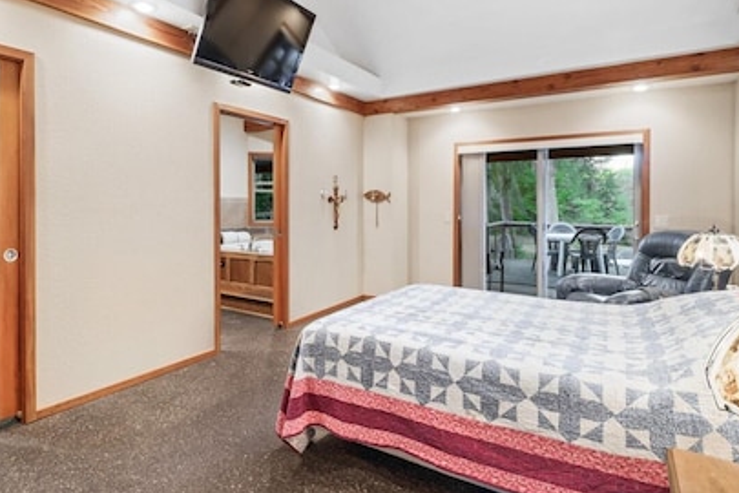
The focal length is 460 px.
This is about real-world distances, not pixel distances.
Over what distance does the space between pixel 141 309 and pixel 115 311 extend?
0.20 meters

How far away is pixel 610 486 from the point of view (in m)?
1.80

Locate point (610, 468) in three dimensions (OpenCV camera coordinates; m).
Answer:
(0.83, 0.77, 1.80)

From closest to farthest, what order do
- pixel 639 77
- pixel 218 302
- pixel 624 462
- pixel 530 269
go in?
pixel 624 462
pixel 218 302
pixel 639 77
pixel 530 269

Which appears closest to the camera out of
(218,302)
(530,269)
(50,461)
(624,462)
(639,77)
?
(624,462)

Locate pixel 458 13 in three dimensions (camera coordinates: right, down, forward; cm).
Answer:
(76, -208, 402)

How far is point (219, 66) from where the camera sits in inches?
118

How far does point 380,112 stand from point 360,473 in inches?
171

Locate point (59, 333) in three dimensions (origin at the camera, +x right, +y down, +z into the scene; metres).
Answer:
(-1.89, 0.52, 2.60)

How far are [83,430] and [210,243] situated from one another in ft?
5.18

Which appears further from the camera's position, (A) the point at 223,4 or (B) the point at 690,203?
(B) the point at 690,203

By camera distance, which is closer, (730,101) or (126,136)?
(126,136)

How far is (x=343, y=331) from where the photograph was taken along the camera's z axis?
2341mm

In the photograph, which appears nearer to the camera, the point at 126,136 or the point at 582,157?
the point at 126,136

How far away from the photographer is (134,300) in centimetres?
303

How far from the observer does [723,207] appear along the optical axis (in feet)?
15.3

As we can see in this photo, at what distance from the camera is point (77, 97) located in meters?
2.57

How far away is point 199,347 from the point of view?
3587mm

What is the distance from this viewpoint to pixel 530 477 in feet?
6.31

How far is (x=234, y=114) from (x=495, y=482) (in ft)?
10.5

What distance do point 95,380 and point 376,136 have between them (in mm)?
4107

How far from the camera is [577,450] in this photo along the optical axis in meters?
1.84

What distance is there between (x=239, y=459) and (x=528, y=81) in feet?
14.4
